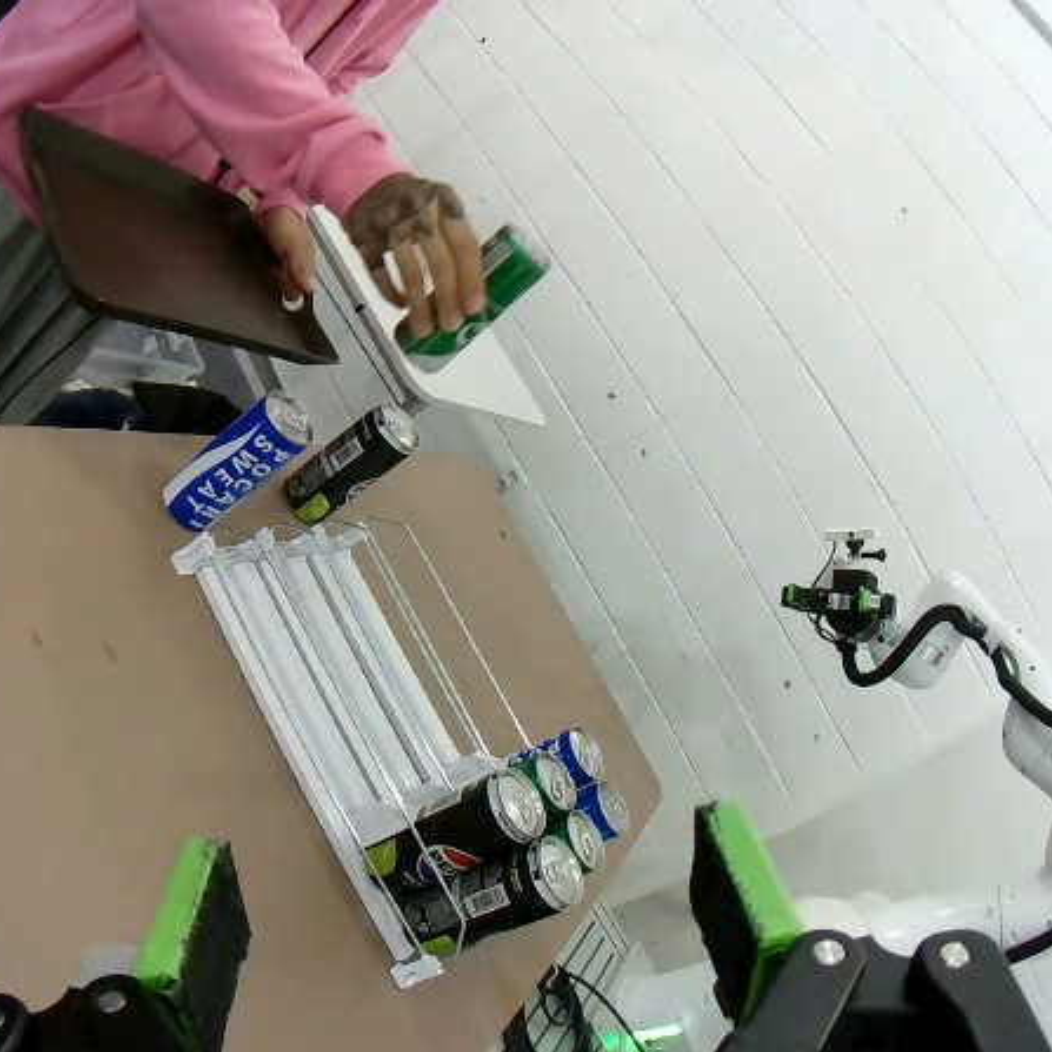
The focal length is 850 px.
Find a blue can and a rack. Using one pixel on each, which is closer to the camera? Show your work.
Blue can: at (267, 436), depth ≈ 62.0 cm
Rack: at (370, 718), depth ≈ 72.6 cm
Compare the depths: 62.0 < 72.6
Closer: blue can
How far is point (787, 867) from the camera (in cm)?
199.9
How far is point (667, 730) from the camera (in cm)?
213.7
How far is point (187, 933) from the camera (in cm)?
10.8
